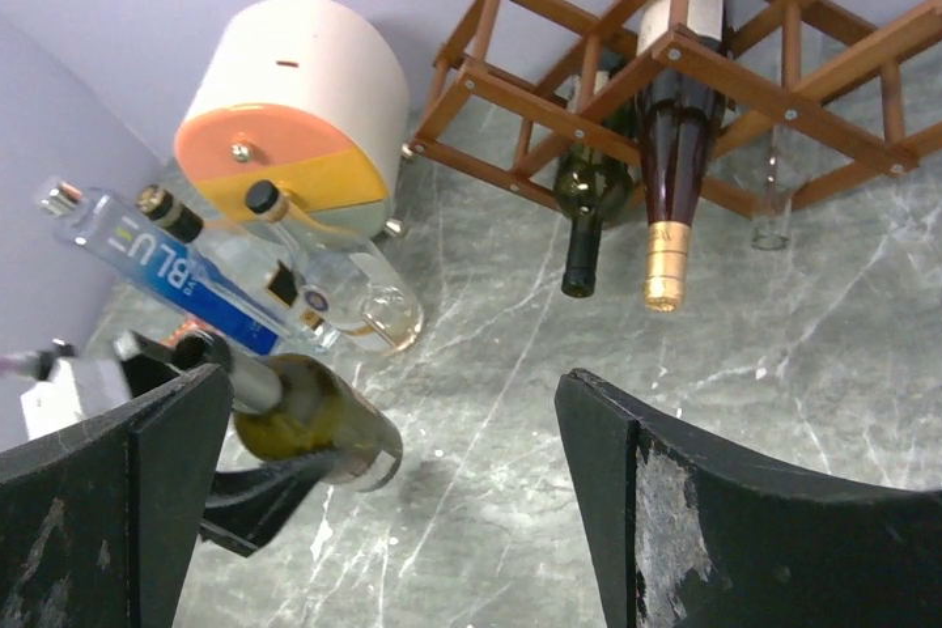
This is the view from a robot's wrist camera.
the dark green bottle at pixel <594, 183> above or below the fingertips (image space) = above
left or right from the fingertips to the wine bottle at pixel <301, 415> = left
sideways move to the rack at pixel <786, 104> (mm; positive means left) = -275
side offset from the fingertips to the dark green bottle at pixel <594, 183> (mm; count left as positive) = -170
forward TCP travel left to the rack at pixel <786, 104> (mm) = 297
